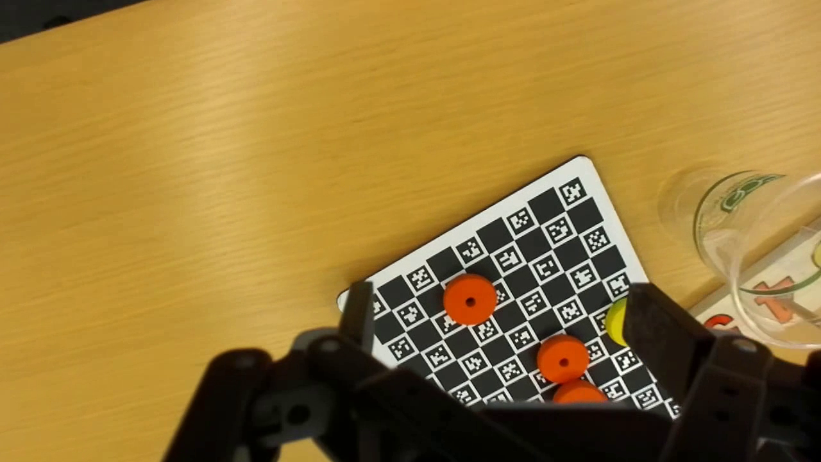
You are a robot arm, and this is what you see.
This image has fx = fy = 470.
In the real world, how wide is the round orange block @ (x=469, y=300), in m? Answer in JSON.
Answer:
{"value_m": 0.037}
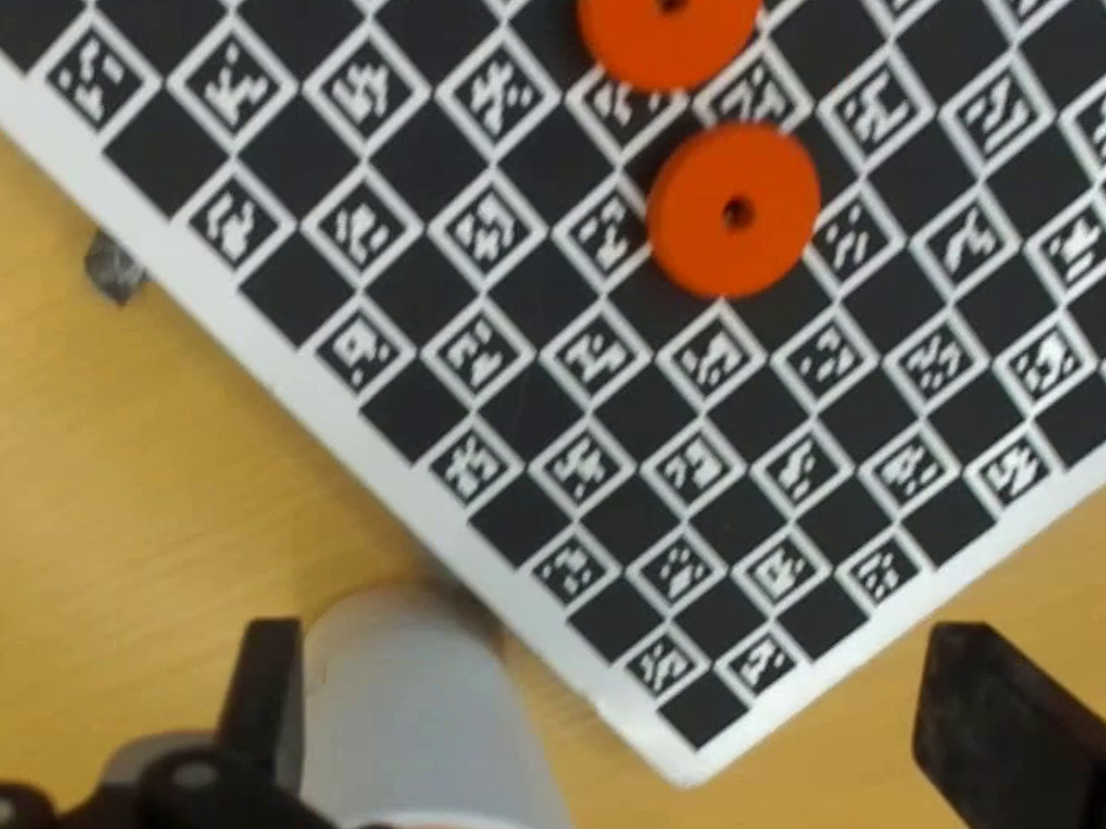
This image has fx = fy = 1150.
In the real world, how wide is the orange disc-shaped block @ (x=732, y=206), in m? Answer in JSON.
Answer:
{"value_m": 0.037}
